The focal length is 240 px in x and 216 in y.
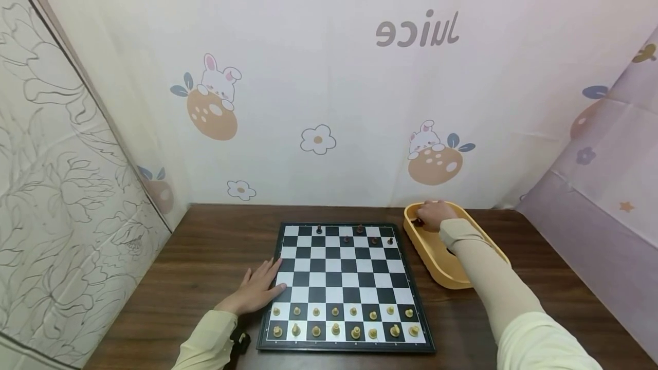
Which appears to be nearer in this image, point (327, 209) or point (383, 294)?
point (383, 294)

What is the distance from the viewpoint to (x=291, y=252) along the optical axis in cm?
58.1

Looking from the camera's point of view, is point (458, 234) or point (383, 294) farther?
point (383, 294)

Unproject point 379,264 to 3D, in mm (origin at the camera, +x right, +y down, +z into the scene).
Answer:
(137, 201, 553)

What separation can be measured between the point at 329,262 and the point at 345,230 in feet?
0.357

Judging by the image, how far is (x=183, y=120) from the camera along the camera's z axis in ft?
1.882

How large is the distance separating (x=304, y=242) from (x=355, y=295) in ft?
0.596

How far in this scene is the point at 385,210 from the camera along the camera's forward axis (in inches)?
28.57

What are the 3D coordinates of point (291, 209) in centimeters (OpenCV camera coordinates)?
(-8.5, 7.7, 71.0)

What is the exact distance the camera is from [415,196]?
702mm

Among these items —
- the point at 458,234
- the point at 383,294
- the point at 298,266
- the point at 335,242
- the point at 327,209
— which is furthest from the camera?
the point at 327,209

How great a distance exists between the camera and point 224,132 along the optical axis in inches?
22.60

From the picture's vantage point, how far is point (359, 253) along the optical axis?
22.65 inches

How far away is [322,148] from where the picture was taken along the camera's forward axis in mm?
599

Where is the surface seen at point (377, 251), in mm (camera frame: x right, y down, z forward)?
(138, 176, 574)

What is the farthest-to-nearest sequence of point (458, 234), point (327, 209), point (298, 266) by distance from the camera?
1. point (327, 209)
2. point (298, 266)
3. point (458, 234)

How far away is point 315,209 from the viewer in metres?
0.706

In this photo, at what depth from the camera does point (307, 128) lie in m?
0.562

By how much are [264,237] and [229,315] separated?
0.250 m

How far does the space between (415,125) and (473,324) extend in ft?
1.534

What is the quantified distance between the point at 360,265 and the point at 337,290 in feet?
0.274

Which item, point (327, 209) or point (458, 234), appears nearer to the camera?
point (458, 234)

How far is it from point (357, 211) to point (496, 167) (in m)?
0.380
